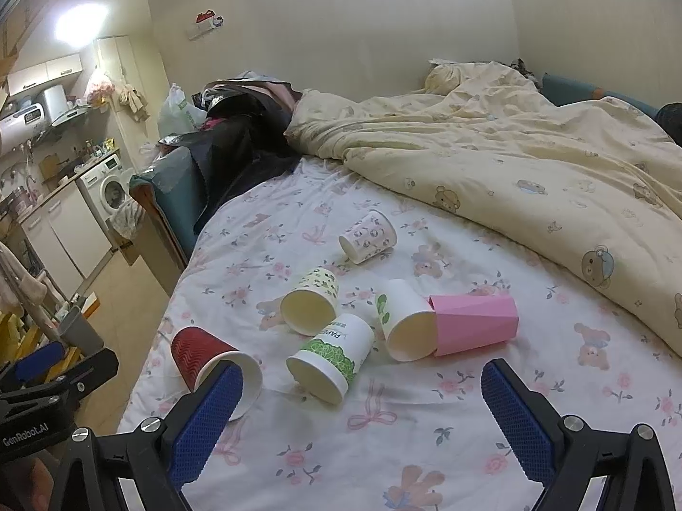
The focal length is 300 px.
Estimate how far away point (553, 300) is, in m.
0.320
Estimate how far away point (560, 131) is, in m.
0.596
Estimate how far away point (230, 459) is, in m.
0.247
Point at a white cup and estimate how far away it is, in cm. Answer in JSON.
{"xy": [326, 365], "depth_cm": 26.5}
